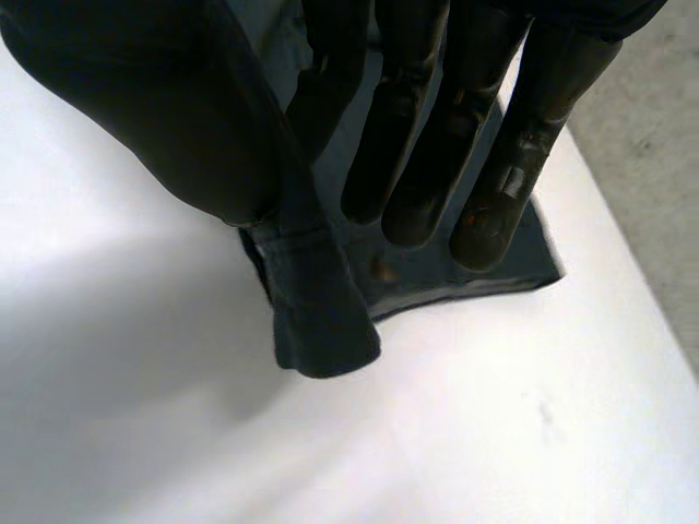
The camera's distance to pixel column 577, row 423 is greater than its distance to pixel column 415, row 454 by 11.3 cm.
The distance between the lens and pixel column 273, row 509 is 20.7 cm.
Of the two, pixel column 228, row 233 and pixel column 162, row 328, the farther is pixel column 228, row 233.
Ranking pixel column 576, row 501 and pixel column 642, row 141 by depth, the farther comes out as pixel column 642, row 141.
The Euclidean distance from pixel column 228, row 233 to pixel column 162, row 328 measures 6.6 cm.
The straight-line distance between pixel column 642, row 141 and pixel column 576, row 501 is 49.0 cm.
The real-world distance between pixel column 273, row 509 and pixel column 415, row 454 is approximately 9.9 cm.
